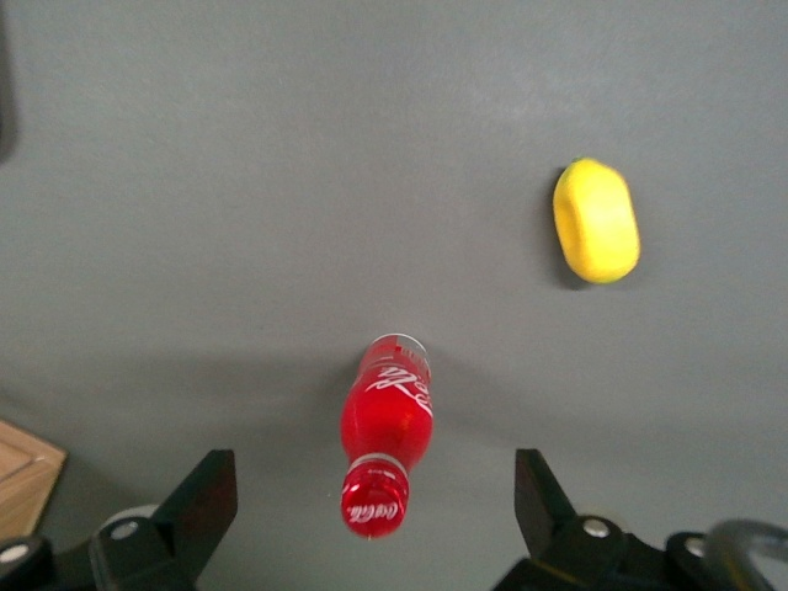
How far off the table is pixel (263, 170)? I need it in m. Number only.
0.000

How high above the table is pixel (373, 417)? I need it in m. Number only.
0.148

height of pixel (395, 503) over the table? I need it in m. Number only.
0.197

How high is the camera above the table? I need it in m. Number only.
0.350

